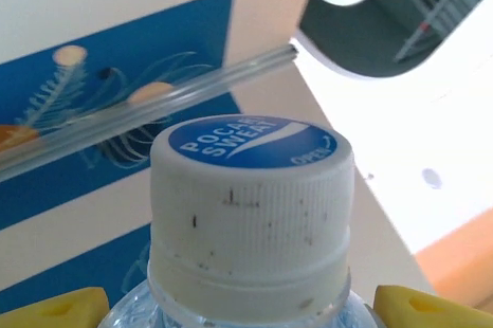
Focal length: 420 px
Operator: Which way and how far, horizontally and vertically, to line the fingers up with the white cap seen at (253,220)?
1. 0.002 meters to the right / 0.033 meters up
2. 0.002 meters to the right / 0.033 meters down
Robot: 1
